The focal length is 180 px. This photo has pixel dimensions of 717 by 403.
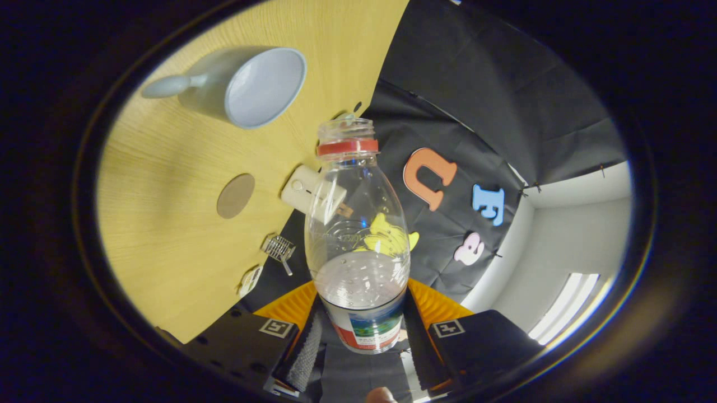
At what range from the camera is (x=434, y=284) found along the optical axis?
104.7 cm

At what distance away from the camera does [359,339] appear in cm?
10.3

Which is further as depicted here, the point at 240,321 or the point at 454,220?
the point at 454,220

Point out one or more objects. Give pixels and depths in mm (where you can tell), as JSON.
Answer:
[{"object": "round brown coaster", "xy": [236, 195], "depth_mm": 332}, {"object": "small clear plastic clip", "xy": [279, 248]}, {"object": "handle", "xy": [167, 87]}, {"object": "pale yellow wood-grain table", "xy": [168, 195]}]

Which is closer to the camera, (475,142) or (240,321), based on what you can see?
(240,321)

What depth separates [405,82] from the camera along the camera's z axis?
0.773m

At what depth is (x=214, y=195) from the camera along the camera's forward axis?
26.5 centimetres

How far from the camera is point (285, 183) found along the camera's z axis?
1.744ft

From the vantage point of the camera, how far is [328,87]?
1.277 feet

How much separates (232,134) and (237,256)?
1.338ft

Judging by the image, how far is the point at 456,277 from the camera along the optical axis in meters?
1.086

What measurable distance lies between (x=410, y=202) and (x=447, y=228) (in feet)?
1.039

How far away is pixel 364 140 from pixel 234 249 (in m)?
0.517

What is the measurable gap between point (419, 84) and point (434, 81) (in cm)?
9.3

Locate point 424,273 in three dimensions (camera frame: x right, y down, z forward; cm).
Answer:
(37.3, 45.9, 101.5)

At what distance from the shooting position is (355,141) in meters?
0.085

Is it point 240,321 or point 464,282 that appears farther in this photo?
point 464,282

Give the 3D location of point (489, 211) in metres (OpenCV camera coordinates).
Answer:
(0.909, 0.023, 1.105)
